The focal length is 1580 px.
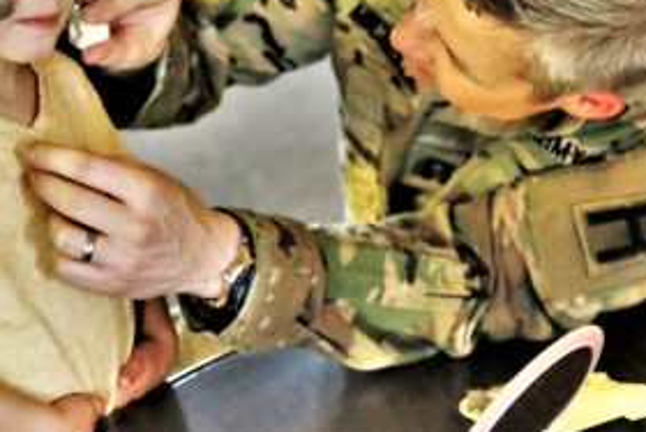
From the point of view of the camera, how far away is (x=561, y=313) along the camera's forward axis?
1323 millimetres

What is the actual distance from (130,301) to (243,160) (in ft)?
6.23

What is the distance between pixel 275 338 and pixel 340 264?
3.2 inches

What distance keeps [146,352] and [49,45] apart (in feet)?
0.95

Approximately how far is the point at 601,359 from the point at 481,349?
10cm

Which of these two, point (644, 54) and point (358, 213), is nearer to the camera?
point (644, 54)

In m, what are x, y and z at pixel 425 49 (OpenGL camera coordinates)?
(0.09, 0.14, -1.35)

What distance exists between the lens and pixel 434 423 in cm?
124

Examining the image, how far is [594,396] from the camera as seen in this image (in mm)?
1260

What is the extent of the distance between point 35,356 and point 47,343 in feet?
0.05

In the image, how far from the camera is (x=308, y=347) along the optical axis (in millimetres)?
1313

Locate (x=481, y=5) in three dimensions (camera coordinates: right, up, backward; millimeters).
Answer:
(128, 170, -1279)

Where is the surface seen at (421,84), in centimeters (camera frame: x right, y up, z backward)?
(9, 13, -150)

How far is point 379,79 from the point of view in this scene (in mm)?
1574

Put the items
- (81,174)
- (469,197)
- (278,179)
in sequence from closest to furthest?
(81,174)
(469,197)
(278,179)

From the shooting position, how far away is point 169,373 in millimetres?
1322

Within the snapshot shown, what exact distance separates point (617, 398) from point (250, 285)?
30 cm

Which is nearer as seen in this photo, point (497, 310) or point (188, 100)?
point (497, 310)

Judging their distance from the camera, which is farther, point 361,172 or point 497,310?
point 361,172

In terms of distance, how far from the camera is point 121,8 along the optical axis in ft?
4.54

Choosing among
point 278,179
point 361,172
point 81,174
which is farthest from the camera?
point 278,179

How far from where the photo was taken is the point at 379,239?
1314 mm

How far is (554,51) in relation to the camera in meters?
1.27
